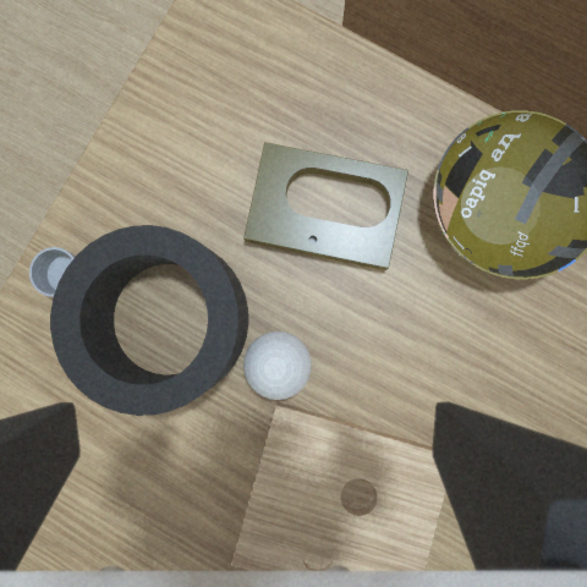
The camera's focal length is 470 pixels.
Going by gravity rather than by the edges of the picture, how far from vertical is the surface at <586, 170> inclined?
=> approximately 28°
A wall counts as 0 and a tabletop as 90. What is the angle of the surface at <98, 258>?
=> approximately 90°
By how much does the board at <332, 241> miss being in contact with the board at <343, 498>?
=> approximately 4 inches
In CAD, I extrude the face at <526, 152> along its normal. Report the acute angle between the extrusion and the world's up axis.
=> approximately 40°
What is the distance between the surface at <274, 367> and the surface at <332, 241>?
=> approximately 4 inches
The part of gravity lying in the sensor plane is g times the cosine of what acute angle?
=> approximately 86°
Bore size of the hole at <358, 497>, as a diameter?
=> approximately 1 inch
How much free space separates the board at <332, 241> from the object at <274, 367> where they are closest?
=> approximately 2 inches
